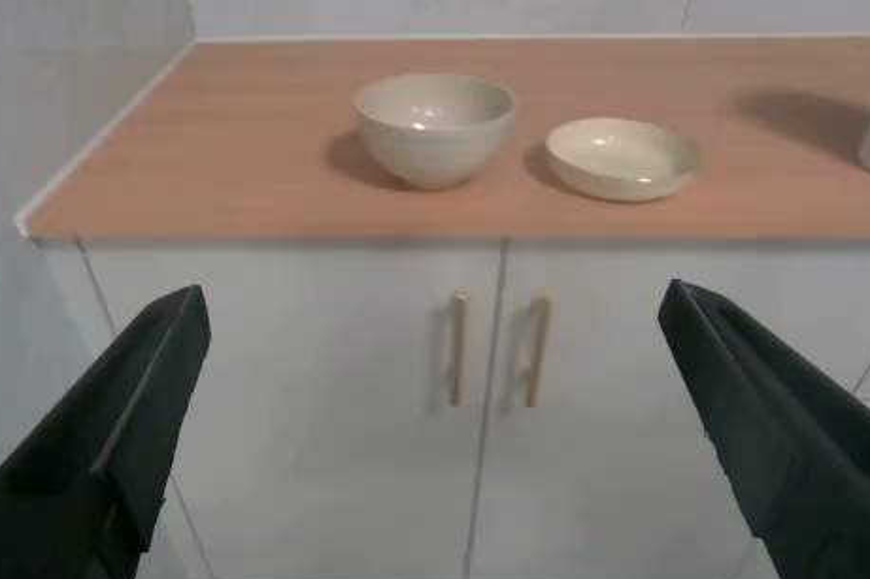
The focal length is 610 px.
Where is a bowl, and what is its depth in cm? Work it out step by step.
Location: (442, 144)
Opposite edges: (361, 132), (508, 132)
Span in pixels = 508 - 361 = 147 px
True span: about 12.6 cm
Depth = focal length * true span / span in pixels = 610 * 12.6 / 147 = 52.3 cm
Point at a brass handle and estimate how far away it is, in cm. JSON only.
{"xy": [542, 304], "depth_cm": 56.8}
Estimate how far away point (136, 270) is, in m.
0.554
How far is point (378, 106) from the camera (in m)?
0.593
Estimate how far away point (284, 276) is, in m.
0.555
